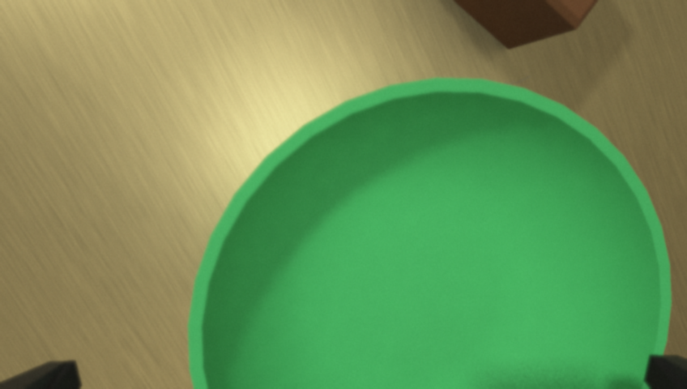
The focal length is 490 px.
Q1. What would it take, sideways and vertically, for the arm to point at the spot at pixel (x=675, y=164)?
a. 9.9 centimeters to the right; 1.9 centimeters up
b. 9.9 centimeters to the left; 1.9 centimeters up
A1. a

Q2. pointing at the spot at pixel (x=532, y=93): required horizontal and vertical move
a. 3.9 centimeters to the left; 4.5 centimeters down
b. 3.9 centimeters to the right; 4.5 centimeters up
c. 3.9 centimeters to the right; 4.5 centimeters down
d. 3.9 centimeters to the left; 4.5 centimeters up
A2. b

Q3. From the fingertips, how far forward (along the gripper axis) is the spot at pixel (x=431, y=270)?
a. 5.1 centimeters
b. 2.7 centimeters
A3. a

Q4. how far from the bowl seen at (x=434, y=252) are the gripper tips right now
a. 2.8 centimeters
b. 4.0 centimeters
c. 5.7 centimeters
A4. c

